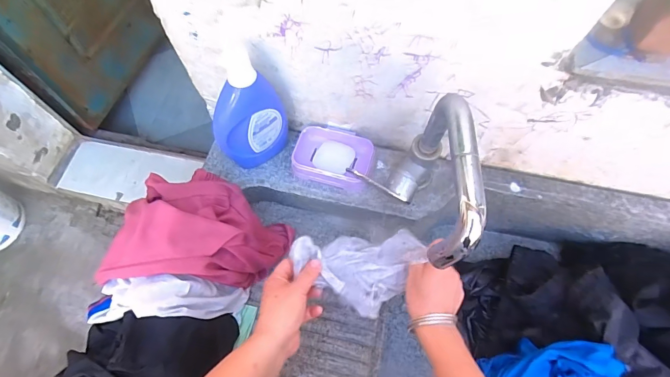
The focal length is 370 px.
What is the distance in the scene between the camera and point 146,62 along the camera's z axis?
1.666 m

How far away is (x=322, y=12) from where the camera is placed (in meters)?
0.412

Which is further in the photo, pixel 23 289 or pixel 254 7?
pixel 23 289

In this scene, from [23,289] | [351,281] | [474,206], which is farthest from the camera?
[23,289]

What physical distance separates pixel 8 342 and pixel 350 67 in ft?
5.160

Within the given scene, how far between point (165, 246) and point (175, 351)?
0.405 feet

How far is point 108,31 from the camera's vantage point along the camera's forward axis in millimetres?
1392

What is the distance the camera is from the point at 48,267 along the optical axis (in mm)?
1397

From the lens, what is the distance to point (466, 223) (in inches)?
12.29

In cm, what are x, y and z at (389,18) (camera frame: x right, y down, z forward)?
(5.9, -18.5, 40.0)

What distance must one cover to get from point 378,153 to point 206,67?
0.970ft

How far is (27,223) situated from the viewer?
4.751ft

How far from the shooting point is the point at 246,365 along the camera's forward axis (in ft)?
1.177

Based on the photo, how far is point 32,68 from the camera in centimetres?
115.6

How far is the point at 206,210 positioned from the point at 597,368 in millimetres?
573

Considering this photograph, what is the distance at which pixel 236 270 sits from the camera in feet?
1.710

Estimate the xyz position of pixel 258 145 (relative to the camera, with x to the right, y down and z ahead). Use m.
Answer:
(-0.116, -0.065, 0.556)

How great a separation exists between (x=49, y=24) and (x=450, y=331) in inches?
54.18

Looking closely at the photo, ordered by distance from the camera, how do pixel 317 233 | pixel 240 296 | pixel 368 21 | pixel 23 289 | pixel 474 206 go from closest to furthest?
pixel 474 206 < pixel 368 21 < pixel 240 296 < pixel 317 233 < pixel 23 289

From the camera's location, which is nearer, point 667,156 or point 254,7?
point 254,7

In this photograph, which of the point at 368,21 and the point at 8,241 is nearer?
the point at 368,21

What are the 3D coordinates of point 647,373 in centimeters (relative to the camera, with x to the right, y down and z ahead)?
(43.0, 25.4, 50.7)

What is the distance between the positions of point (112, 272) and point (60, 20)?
3.549ft
